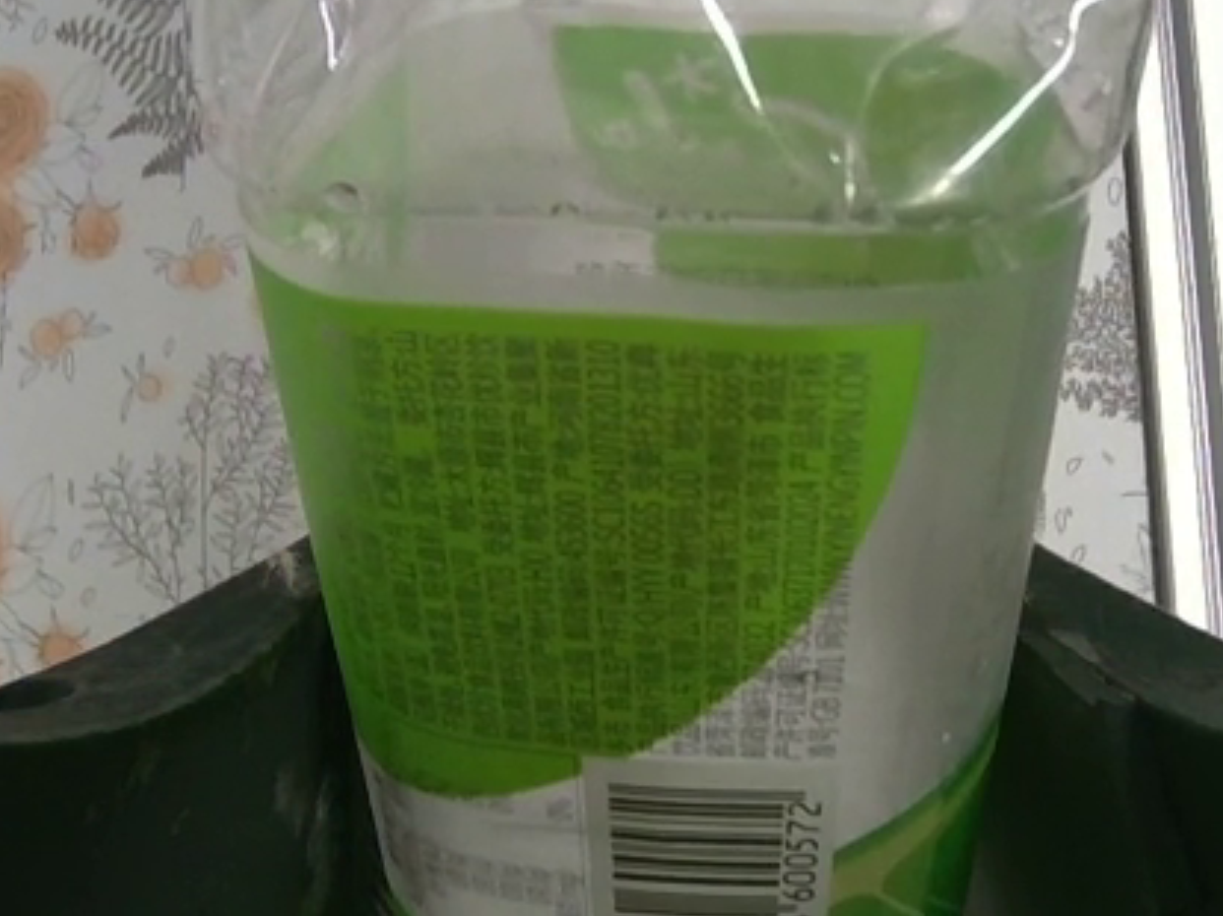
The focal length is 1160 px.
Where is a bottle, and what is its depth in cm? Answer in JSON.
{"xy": [725, 181], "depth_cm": 6.1}
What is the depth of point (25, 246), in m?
0.39
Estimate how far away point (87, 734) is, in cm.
5.9
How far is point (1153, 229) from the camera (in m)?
0.33
